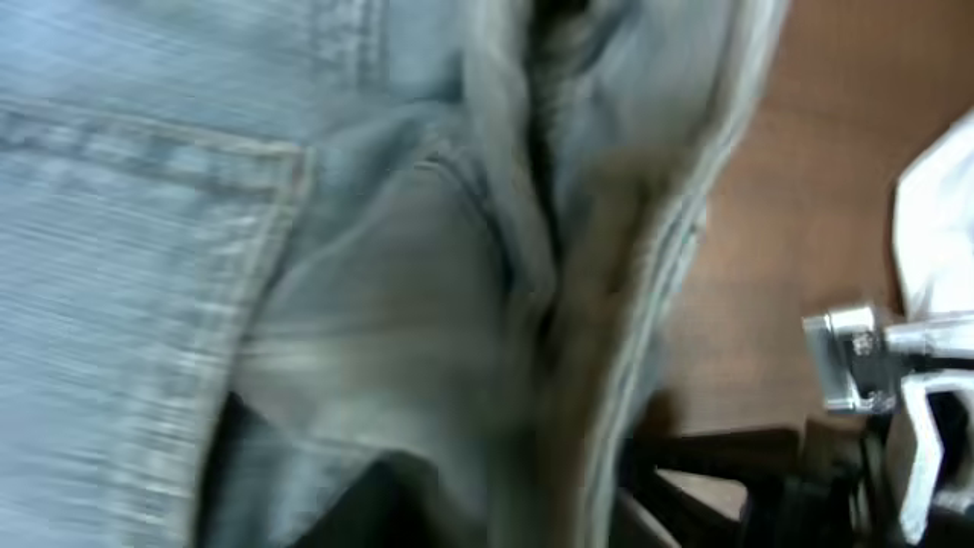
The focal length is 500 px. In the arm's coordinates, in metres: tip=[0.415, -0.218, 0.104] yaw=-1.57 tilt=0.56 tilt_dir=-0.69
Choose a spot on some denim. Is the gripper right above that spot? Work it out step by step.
Denim: at (299, 250)
Where the gripper would land: (400, 368)
Offset right in the picture ≈ -0.032 m
Offset up in the picture ≈ 0.040 m
Picture right, in the arm's axes = (cos(yaw), sin(yaw)) = (cos(-1.57), sin(-1.57)) = (0.001, -1.000)
Picture up, in the arm's axes = (-sin(yaw), cos(yaw)) = (1.000, 0.001)
Move = offset right · picture right + offset up · picture up = -0.032 · (0.001, -1.000) + 0.040 · (1.000, 0.001) = (0.040, 0.032) m
New position = tip + move = (0.415, -0.218) + (0.040, 0.032) = (0.455, -0.186) m
Length of the move = √(0.040² + 0.032²) = 0.051 m
Lined up (within 0.02 m)? 0.051 ≥ 0.02, so no
